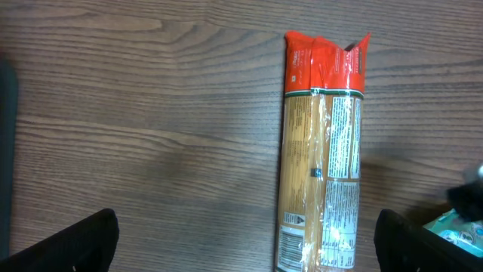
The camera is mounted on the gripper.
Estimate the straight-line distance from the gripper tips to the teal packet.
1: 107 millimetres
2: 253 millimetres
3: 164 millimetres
2: 253 millimetres
